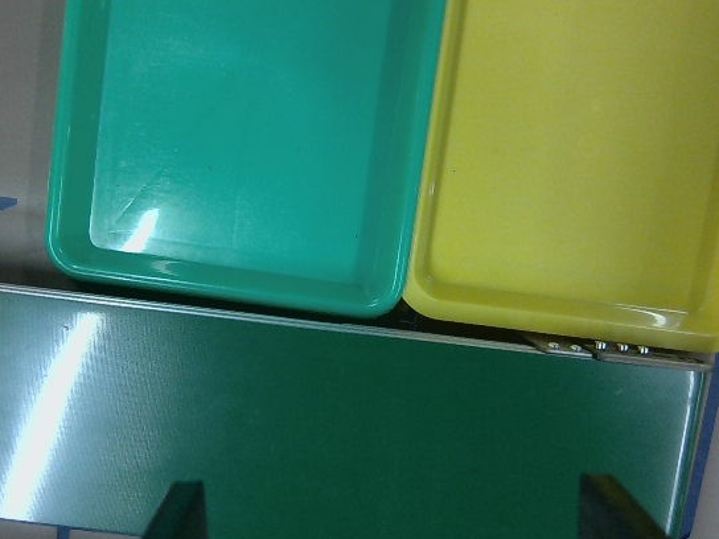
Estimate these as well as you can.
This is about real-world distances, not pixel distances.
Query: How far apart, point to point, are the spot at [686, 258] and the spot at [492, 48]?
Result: 213 mm
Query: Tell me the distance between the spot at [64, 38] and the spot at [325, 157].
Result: 195 mm
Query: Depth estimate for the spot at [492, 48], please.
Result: 445 mm
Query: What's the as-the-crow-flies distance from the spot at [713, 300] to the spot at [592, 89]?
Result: 180 mm
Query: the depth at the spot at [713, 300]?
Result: 461 mm
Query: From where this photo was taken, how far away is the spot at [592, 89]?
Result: 451 mm
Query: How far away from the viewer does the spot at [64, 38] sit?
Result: 412 mm
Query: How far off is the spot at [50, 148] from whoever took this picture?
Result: 438 mm
